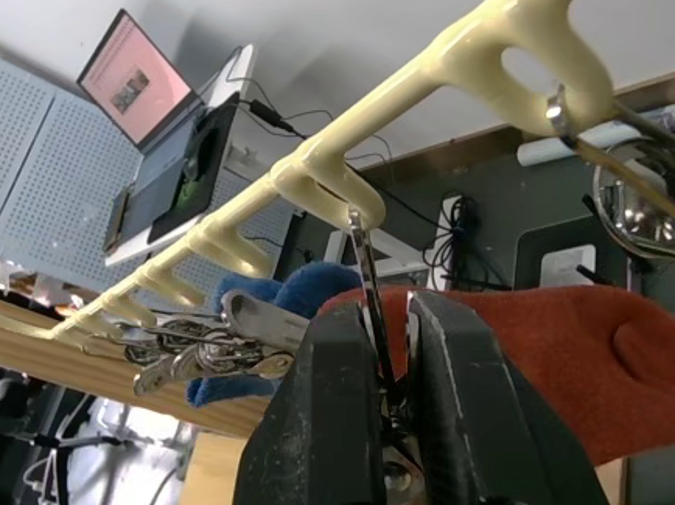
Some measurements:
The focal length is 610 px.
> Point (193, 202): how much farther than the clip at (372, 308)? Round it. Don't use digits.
Ninety-seven centimetres
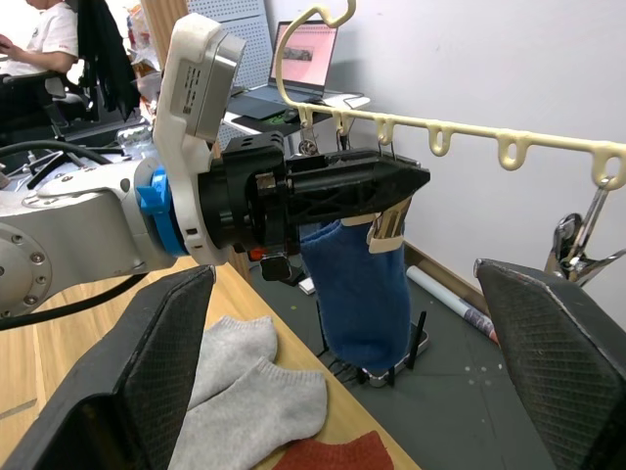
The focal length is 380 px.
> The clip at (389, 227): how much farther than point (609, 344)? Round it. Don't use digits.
Sixteen centimetres
